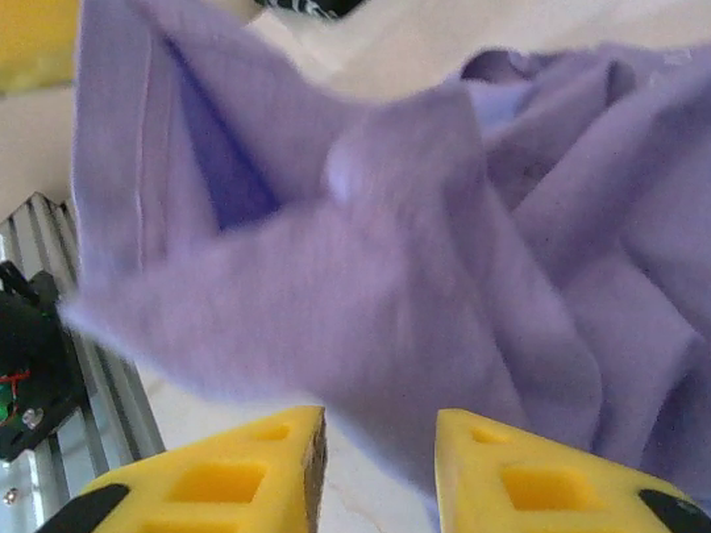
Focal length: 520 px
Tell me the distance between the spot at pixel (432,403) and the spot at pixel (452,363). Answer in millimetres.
10 mm

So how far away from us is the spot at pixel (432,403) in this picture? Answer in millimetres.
116 mm

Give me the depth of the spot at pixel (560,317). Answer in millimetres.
141 mm

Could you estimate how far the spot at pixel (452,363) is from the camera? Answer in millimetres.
118 mm

